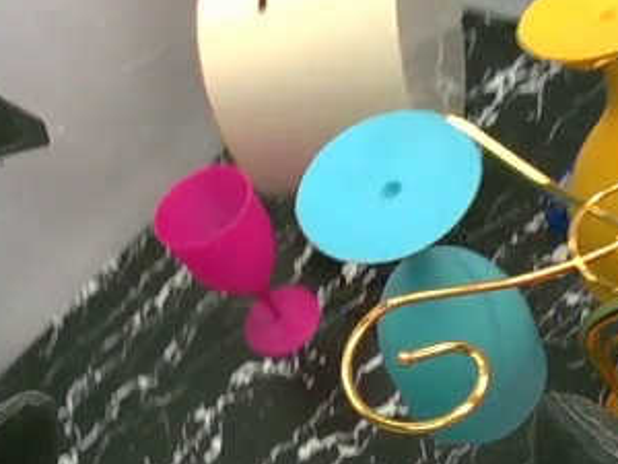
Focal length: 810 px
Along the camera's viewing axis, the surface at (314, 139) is 67.4 cm out.
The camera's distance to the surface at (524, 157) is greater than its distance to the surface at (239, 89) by 10.8 cm.
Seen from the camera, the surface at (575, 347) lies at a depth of 62.3 cm.
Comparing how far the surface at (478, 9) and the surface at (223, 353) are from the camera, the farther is the surface at (478, 9).
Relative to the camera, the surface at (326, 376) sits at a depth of 69.0 cm.
